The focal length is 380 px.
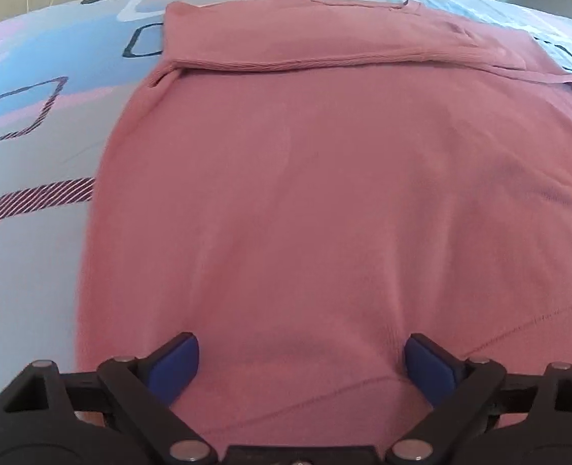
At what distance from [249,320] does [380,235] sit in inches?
2.97

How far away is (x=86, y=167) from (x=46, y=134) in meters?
0.08

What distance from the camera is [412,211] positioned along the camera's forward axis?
7.54 inches

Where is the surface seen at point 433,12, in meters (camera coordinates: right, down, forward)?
(0.206, -0.320, 0.446)

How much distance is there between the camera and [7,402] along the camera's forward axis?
0.07 meters

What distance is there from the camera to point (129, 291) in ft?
0.53

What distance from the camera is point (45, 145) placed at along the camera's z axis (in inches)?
9.40

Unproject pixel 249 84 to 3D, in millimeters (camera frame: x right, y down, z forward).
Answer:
(-29, -117, 280)

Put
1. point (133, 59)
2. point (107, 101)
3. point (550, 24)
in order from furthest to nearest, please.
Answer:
point (550, 24) → point (133, 59) → point (107, 101)

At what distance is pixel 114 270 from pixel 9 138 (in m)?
0.20

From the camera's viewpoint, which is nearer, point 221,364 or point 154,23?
point 221,364

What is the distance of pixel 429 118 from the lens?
25.4 cm

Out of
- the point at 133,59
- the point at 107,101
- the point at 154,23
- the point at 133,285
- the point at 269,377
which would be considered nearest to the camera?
the point at 269,377

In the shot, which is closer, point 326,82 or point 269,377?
point 269,377

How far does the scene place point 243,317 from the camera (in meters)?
0.15

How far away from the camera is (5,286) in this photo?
0.16m

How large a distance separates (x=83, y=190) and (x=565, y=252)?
28.9cm

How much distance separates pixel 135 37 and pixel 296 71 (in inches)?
8.74

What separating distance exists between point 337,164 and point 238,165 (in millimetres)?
57

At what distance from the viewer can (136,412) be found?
7.0cm

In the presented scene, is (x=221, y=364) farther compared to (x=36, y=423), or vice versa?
(x=221, y=364)

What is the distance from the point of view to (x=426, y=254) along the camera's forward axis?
17.3 centimetres

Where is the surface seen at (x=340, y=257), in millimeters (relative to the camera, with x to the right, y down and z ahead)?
(25, 11, 172)
